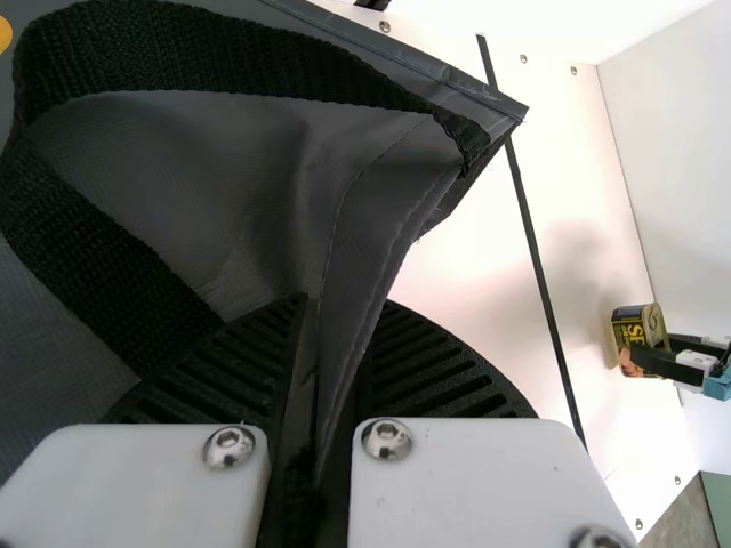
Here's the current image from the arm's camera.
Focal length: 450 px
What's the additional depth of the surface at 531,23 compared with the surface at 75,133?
The surface at 531,23 is farther by 14.5 in.

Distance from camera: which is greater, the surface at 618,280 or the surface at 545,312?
The surface at 618,280.

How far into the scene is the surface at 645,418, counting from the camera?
That's 26.2 in.

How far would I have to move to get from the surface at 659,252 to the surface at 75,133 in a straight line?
~31.7 in

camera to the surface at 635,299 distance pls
About 27.7 in from the camera.

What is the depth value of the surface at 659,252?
Its depth is about 28.5 in.

